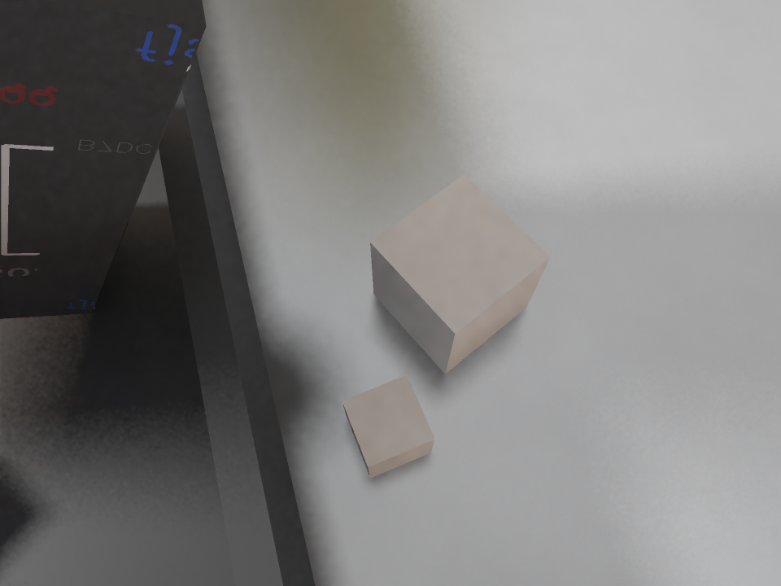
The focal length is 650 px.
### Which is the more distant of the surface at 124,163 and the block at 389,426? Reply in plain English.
The block at 389,426 sits farther back.

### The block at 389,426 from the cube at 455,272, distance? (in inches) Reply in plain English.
Looks like 2.4 in.

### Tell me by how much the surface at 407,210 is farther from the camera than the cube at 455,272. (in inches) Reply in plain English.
Approximately 2.6 in.

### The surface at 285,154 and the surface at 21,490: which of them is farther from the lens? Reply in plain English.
That would be the surface at 285,154.

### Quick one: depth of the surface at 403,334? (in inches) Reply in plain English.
Depth: 10.8 in.

